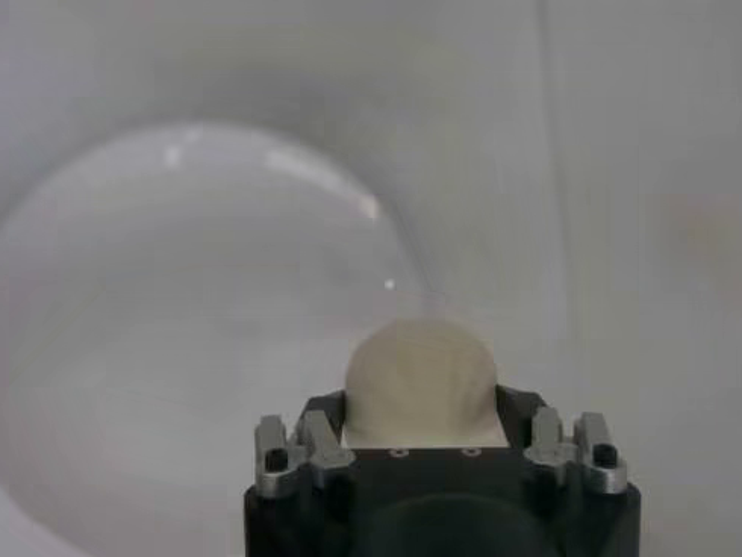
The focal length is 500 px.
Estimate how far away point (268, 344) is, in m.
0.387
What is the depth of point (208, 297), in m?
0.370
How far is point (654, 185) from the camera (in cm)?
42.8
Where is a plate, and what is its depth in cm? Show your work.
Pixel: (141, 335)
Endpoints: (30, 510), (304, 146)
Apparent size = √((304 - 30)² + (510 - 146)²) = 456 px
Actual size ≈ 30.6 cm
Depth = focal length · actual size / apparent size = 500 · 30.6 / 456 = 33.6 cm
